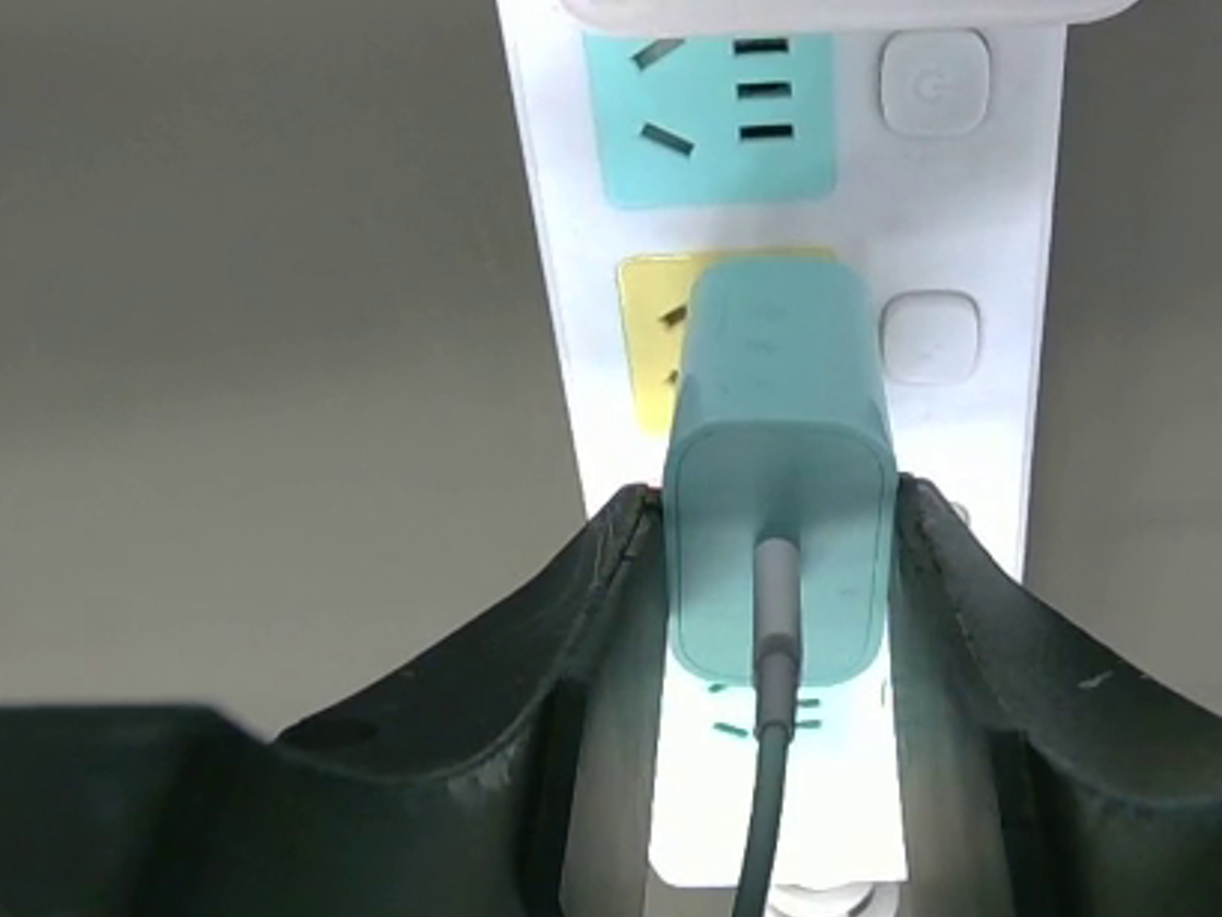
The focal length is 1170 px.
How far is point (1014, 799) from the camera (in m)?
0.07
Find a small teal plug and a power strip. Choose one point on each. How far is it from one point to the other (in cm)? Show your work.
Small teal plug: at (784, 440), depth ≈ 13.3 cm
Power strip: at (936, 207), depth ≈ 17.4 cm
Offset across the image ≈ 3.9 cm
Depth offset = 17.4 − 13.3 = 4.1 cm
Total distance = √(offset across the image² + depth offset²) = √(3.9² + 4.1²) = 5.7 cm
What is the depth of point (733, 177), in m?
0.17
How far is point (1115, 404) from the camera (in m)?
0.23
